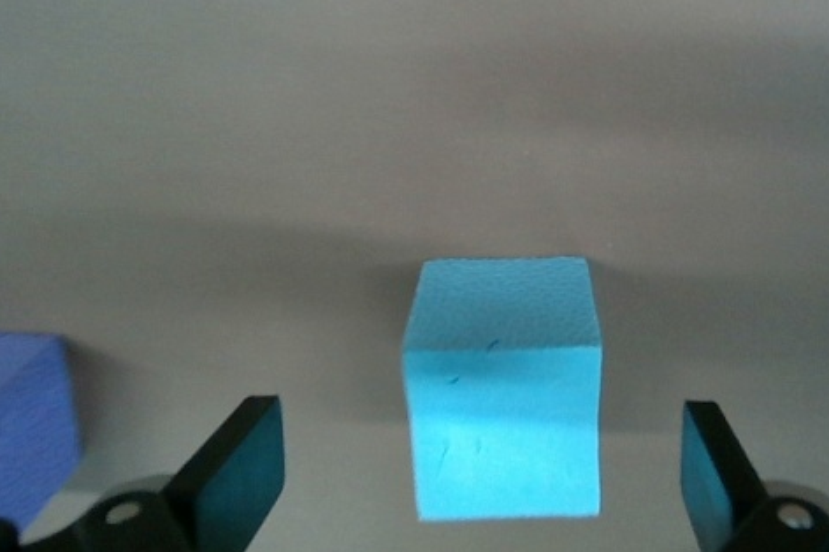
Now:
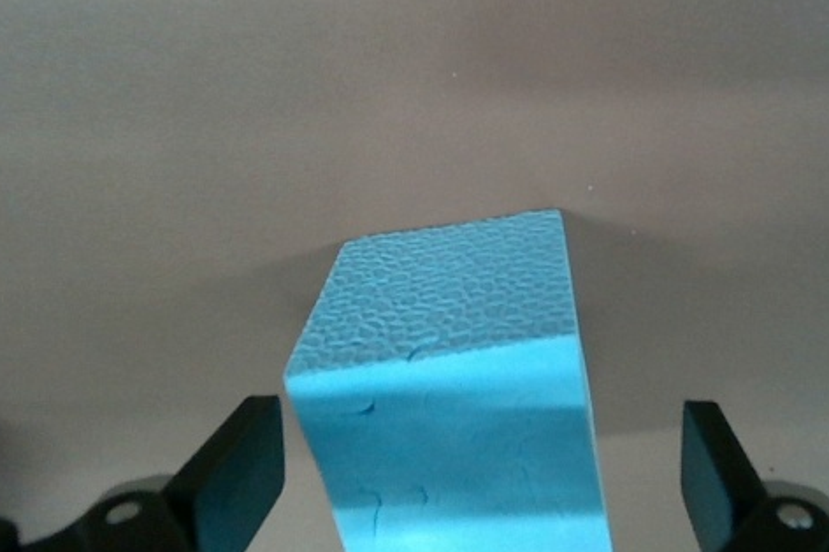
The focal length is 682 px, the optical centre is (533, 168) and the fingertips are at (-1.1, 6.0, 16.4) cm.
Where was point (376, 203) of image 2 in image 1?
[447, 234]
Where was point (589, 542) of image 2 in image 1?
[585, 495]
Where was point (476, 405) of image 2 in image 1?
[525, 388]
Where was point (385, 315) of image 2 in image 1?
[467, 317]
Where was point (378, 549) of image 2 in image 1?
[438, 482]
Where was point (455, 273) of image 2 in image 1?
[513, 295]
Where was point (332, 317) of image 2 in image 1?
[429, 314]
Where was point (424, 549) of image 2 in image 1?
[469, 486]
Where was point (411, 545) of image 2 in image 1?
[461, 482]
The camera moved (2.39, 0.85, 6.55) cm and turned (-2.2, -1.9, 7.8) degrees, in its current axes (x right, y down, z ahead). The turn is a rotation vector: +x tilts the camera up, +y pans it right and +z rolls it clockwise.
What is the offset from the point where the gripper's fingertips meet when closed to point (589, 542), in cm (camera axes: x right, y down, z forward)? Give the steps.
In image 1: (585, 495)
Lens distortion: small
Corrected for the turn = (585, 495) rotated by (2.2, 1.9, -7.8) degrees = (648, 453)
Shift in y = 453 − 542 = -89 px
Pixels from centre = 453 − 168 = 285 px
Depth = (focal length × move down − pixels from centre × move ahead) / shift = (682 × 0.85 − 285 × 6.55) / (-89) = (579.7 − 1866.75) / (-89) = -1287.05 / (-89) = 14.5 cm
Right of the camera = (x − centre x) × depth / focal length = (589 − 533) × 14.5 / 682 = 1.2 cm
Down from the camera = (y − centre y) × depth / focal length = (542 − 168) × 14.5 / 682 = 8.0 cm
Offset = (right, down, depth) − fingertips = (1.2, 8.0, 14.5) − (-1.1, 6.0, 16.4) = (2.3, 2.0, -1.9) cm
Between the fingers? no
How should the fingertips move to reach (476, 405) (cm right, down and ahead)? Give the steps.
In image 1: (525, 388)
Lens distortion: small
Corrected for the turn = (525, 388) rotated by (2.2, 1.9, -7.8) degrees = (575, 357)
Shift in x = 575 − 476 = 99 px
Pixels from centre = 575 − 533 = 42 px
Depth = (focal length × move right − pixels from centre × move ahead) / shift = (682 × 2.39 − 42 × 6.55) / 99 = (1629.98 − 275.1) / 99 = 1354.88 / 99 = 13.7 cm
Right of the camera = (x − centre x) × depth / focal length = (476 − 533) × 13.7 / 682 = -1.1 cm
Down from the camera = (y − centre y) × depth / focal length = (405 − 168) × 13.7 / 682 = 4.8 cm
Offset = (right, down, depth) − fingertips = (-1.1, 4.8, 13.7) − (-1.1, 6.0, 16.4) = (0.0, -1.2, -2.7) cm
Between the fingers? maybe
